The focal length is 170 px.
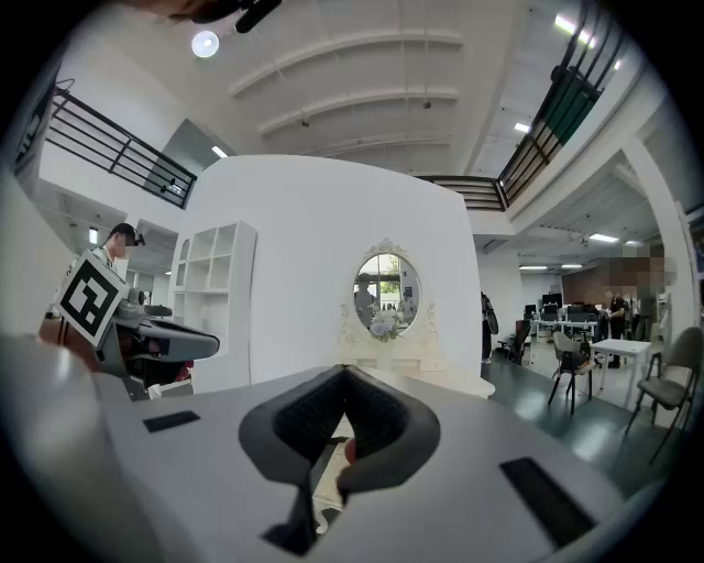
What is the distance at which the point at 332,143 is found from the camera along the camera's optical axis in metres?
4.067

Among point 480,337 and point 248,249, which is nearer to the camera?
point 480,337

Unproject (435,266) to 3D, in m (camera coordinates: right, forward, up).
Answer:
(0.578, 1.038, 0.108)

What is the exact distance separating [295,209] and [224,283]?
88.4 centimetres

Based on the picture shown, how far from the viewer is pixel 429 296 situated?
1.010 meters

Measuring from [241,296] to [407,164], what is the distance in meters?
5.317

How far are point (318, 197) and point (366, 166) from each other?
20.04 inches

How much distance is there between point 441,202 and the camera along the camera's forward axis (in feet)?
3.647

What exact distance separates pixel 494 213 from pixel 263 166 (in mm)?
3734

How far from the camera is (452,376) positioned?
2.428 feet

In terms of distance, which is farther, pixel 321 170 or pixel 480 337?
pixel 321 170

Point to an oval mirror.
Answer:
(384,291)

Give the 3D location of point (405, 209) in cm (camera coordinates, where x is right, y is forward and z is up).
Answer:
(41.8, 113.9, 54.4)

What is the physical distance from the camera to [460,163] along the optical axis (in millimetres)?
3650

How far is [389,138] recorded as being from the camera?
151.30 inches

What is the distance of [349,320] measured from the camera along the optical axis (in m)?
1.078

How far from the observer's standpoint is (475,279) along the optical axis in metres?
0.990
